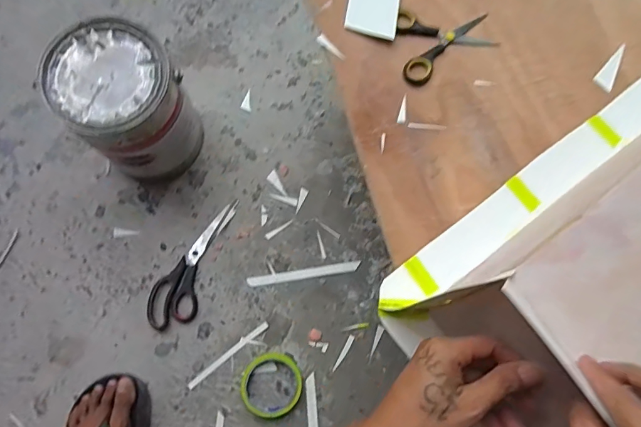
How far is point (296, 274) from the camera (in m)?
0.694
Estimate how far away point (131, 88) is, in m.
0.561
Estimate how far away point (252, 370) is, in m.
0.640
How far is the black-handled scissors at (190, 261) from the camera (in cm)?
69.3
